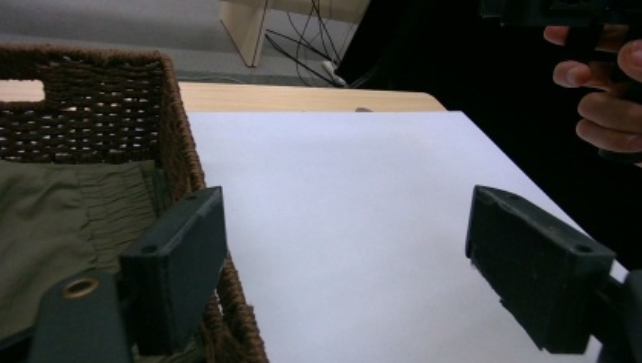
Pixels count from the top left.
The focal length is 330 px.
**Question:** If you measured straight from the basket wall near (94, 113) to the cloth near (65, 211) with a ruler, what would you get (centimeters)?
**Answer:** 9.0 cm

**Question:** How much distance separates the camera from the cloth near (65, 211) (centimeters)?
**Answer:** The camera is 26.2 cm from the cloth near (65, 211).

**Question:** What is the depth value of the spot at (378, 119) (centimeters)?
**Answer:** 59.3 cm from the camera.

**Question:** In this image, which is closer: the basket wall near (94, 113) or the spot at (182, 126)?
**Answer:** The spot at (182, 126) is closer to the camera.

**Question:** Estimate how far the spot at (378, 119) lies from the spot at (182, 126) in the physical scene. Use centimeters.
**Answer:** ~40.9 cm

